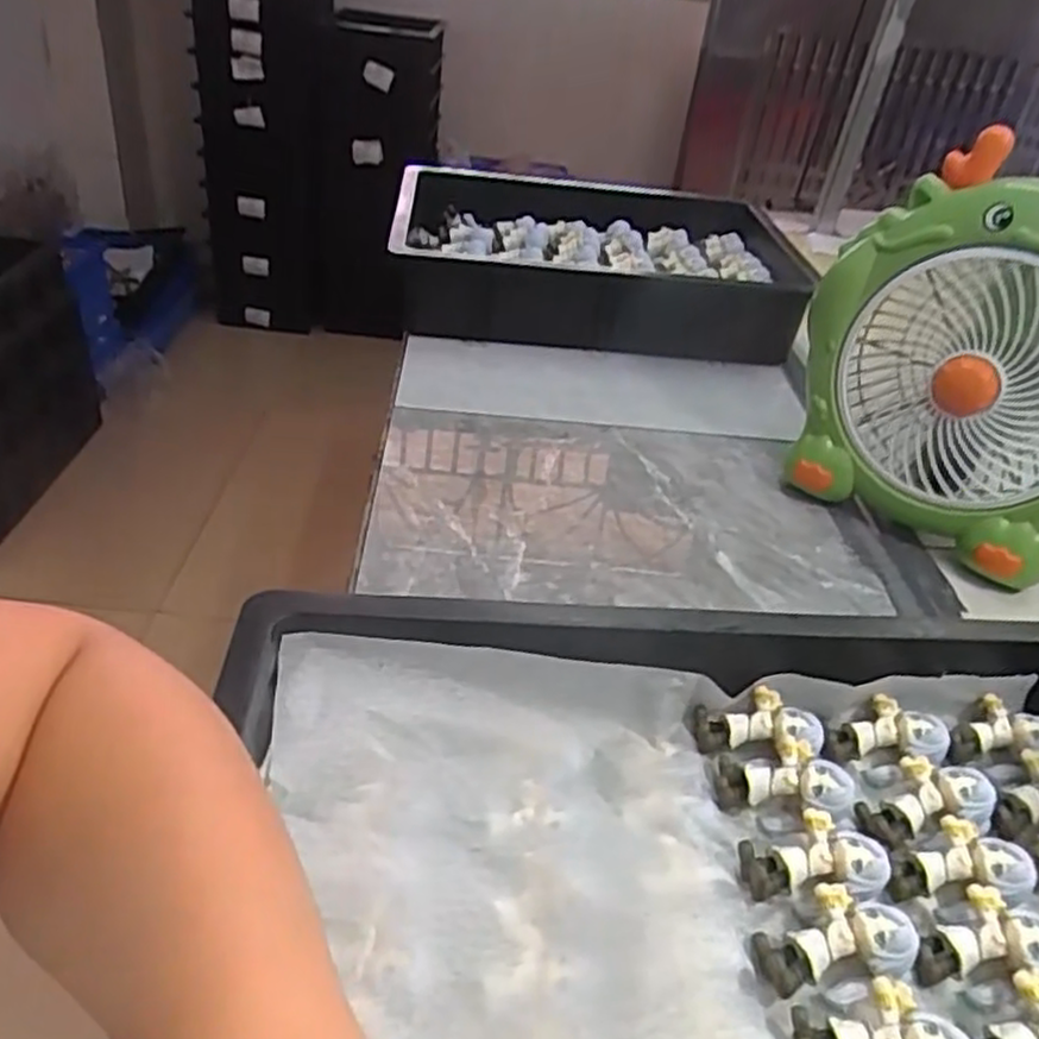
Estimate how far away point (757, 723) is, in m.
0.42
